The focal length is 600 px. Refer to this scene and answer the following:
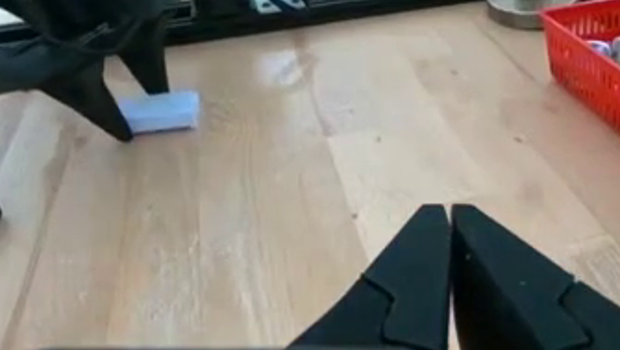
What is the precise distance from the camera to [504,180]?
0.387 metres

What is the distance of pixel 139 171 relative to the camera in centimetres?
44.3

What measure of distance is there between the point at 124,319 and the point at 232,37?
34.9 centimetres

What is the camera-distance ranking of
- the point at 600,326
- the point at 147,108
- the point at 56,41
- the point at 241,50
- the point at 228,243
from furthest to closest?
the point at 241,50, the point at 147,108, the point at 56,41, the point at 228,243, the point at 600,326

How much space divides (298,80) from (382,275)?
45.9 cm

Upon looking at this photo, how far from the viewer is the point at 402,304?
6.9cm

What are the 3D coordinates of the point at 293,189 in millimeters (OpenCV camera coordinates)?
(-10, 9, 405)

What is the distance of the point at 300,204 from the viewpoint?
392mm

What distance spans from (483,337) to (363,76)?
0.453 meters

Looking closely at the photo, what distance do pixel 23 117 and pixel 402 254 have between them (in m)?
0.507

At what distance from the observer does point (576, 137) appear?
16.28 inches

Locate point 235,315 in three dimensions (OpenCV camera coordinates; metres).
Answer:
(-0.037, 0.073, 0.327)

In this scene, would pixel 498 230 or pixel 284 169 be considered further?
pixel 284 169

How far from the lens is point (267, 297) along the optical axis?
0.335 metres

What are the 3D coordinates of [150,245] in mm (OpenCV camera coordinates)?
(-94, 41, 379)

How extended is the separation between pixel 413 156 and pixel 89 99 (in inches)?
9.13

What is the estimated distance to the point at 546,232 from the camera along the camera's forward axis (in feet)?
1.128

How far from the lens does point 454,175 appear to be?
1.302 feet

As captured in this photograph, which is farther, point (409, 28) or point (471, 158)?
point (409, 28)

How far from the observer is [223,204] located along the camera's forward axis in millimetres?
402

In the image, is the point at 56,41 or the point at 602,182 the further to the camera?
the point at 56,41

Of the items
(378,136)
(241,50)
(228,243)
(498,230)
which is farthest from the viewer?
(241,50)

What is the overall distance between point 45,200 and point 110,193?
0.140ft
